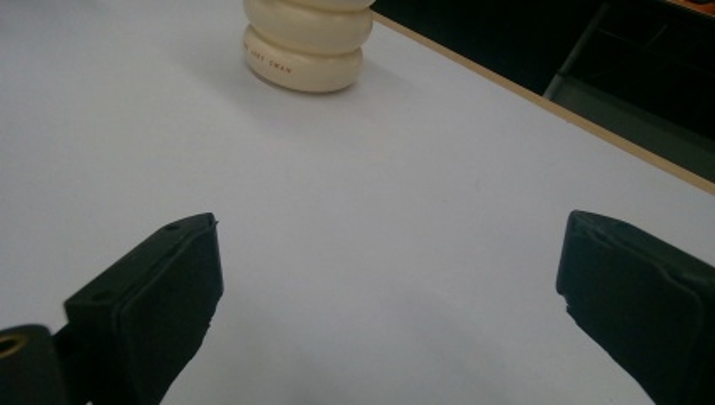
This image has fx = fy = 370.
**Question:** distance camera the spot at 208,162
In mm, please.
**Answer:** It's roughly 214 mm from the lens.

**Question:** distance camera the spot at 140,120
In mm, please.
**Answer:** It's roughly 227 mm from the lens.

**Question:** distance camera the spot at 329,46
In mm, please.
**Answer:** It's roughly 277 mm from the lens.

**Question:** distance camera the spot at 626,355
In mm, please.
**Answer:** It's roughly 73 mm from the lens.

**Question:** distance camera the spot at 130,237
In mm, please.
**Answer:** It's roughly 167 mm from the lens.

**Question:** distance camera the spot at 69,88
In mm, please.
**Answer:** It's roughly 233 mm from the lens.

